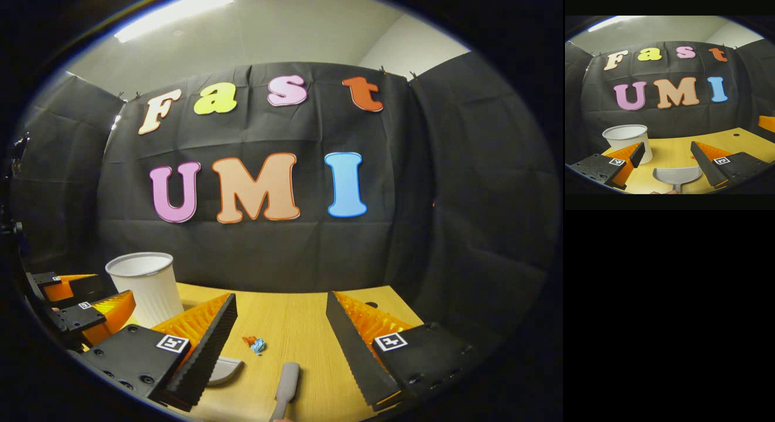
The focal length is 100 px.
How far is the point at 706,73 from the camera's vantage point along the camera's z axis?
64.6 centimetres

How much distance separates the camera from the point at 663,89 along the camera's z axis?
0.636 metres

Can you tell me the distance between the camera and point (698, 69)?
641 millimetres

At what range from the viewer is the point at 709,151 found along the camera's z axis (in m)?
0.086

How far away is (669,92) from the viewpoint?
0.639m

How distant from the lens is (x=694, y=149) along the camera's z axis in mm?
113

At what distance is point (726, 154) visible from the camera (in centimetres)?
7.2

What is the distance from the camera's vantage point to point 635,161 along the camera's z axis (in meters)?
0.082

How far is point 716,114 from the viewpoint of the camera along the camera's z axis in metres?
0.657

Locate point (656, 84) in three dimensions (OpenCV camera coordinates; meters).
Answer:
(-0.097, -0.165, 0.633)

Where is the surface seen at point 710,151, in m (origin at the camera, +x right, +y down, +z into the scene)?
(0.047, 0.060, 0.086)

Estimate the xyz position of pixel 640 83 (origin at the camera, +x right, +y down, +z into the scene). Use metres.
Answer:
(-0.214, -0.180, 0.629)
